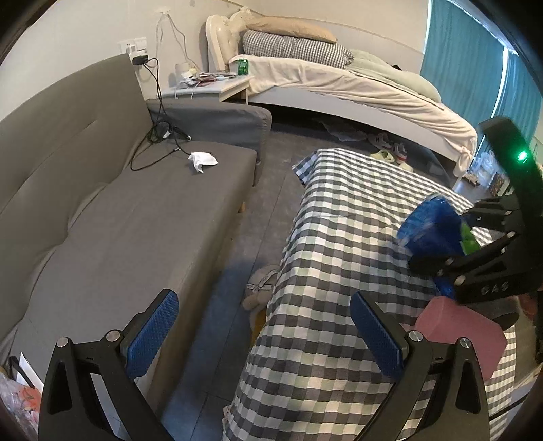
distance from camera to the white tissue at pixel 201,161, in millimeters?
594mm
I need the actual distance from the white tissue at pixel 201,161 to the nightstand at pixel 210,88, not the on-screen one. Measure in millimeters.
517mm
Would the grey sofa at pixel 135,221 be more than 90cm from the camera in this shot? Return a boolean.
false
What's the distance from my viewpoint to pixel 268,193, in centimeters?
102.3cm
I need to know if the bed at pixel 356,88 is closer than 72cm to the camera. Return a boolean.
false
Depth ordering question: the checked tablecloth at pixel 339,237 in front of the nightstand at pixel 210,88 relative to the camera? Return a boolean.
true
